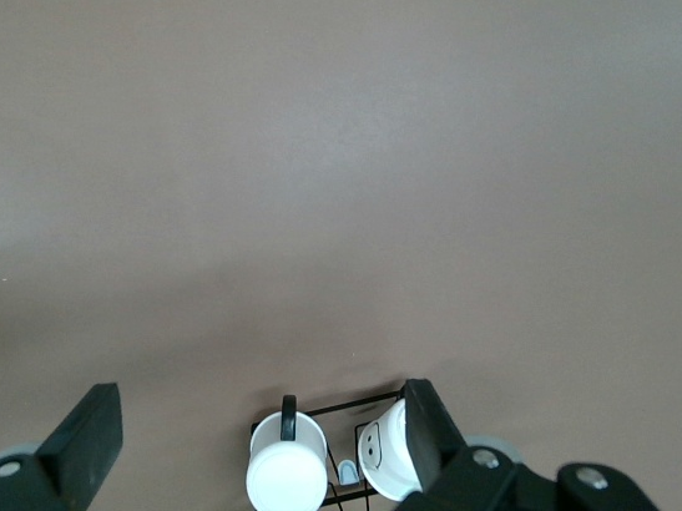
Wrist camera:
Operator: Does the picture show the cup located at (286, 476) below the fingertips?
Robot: yes
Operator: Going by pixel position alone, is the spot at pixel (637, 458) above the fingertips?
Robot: no
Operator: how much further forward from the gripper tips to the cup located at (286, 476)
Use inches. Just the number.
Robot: 12.6
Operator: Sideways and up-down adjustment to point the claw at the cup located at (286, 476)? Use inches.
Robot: 0.1 right and 10.2 down
